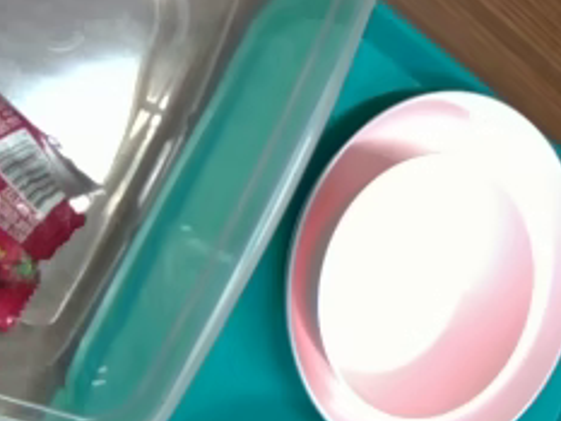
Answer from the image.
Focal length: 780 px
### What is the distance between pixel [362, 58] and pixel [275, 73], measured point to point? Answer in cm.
9.6 cm

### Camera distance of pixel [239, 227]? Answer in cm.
24.6 cm

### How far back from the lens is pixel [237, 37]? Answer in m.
0.327 m

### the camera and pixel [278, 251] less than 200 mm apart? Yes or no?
No

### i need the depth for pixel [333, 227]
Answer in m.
0.354 m

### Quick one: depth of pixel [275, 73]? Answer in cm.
28.5 cm

